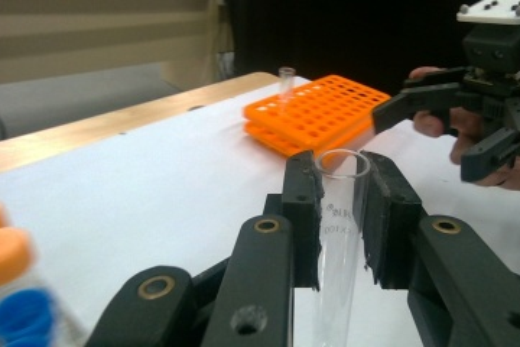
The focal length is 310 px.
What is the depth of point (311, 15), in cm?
128.4
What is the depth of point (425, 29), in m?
0.992
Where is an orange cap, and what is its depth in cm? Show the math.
Position in the image: (15, 242)
Opposite edges: (15, 229), (15, 278)
Apparent size = 278 − 229 = 49 px
Real size ≈ 1.9 cm
Depth = focal length × real size / apparent size = 310 × 1.9 / 49 = 12.0 cm
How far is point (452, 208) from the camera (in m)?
0.384
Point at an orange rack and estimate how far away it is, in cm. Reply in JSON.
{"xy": [314, 122], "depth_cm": 41.7}
